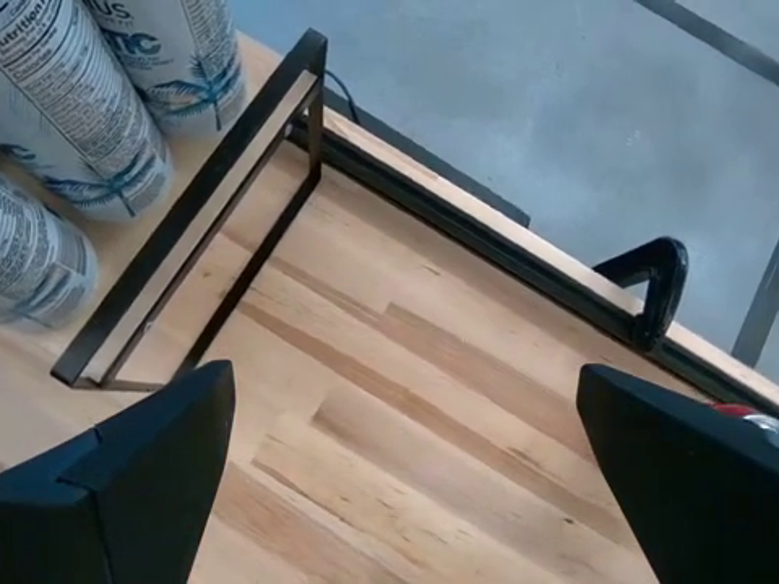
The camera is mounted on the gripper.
What's the straight-line gap from fingertip to the can at <5, 64>? No need to be exact. -> Around 0.14 meters
